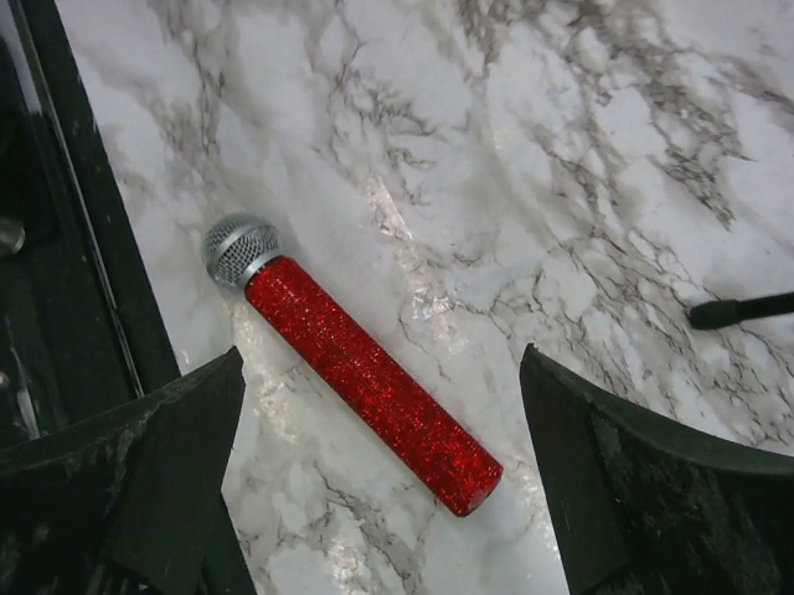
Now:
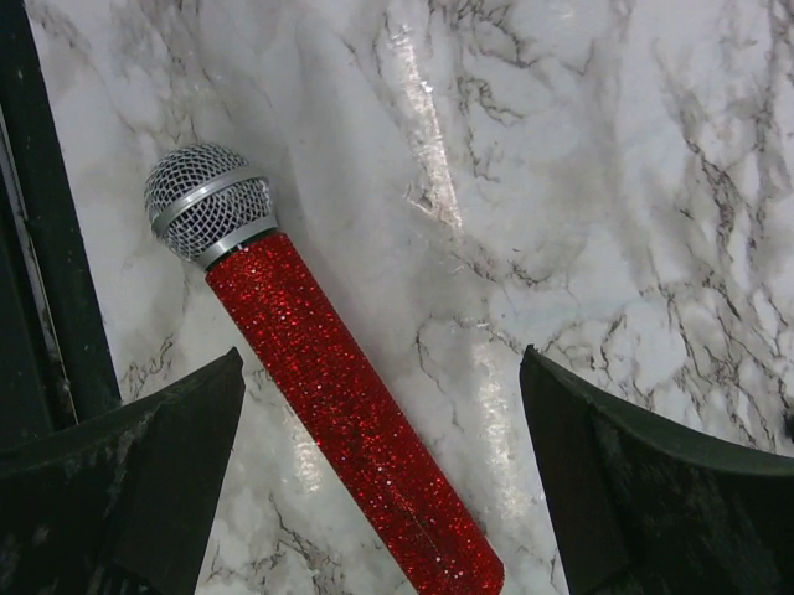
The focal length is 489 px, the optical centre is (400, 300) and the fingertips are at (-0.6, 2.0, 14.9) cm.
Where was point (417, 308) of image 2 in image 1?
[394, 297]
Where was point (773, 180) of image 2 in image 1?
[612, 161]
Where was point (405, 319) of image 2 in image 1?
[388, 307]
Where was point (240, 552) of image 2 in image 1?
[298, 517]
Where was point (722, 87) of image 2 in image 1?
[558, 116]
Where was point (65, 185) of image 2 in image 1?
[144, 277]
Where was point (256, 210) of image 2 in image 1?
[271, 243]
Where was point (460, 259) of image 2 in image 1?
[416, 259]
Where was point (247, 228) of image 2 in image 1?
[267, 254]
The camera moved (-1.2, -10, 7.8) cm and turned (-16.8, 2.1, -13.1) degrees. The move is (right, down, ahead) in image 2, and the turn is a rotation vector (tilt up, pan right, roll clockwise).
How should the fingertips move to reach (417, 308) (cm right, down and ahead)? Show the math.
In image 1: (394, 297)
Lens distortion: small
Without the rotation = (394, 297) rotated by (16.8, -2.1, 13.1) degrees = (393, 147)
Shift in y = 147 - 308 = -161 px
Pixels from centre = 147 - 300 = -153 px
Depth = (focal length · move down - pixels from centre · move ahead) / shift = (489 · (-10) - (-153) · 7.8) / (-161) = (-4890 - (-1193.4)) / (-161) = -3696.6 / (-161) = 23.0 cm
Right of the camera = (x - centre x) · depth / focal length = (417 - 400) · 23.0 / 489 = 0.8 cm
Down from the camera = (y - centre y) · depth / focal length = (308 - 300) · 23.0 / 489 = 0.4 cm
Offset = (right, down, depth) - fingertips = (0.8, 0.4, 23.0) - (-0.6, 2.0, 14.9) = (1.4, -1.6, 8.1) cm
Between the fingers? no
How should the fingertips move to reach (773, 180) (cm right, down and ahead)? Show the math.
In image 1: (612, 161)
Lens distortion: small
Without the rotation = (612, 161) rotated by (16.8, -2.1, 13.1) degrees = (661, 51)
Shift in y = 51 - 180 = -129 px
Pixels from centre = 51 - 300 = -249 px
Depth = (focal length · move down - pixels from centre · move ahead) / shift = (489 · (-10) - (-249) · 7.8) / (-129) = (-4890 - (-1942.2)) / (-129) = -2947.8 / (-129) = 22.9 cm
Right of the camera ≈ 17.8 cm
Down from the camera ≈ -5.7 cm
Offset = (right, down, depth) - fingertips = (17.8, -5.7, 22.9) - (-0.6, 2.0, 14.9) = (18.4, -7.7, 8.0) cm
Between the fingers? no
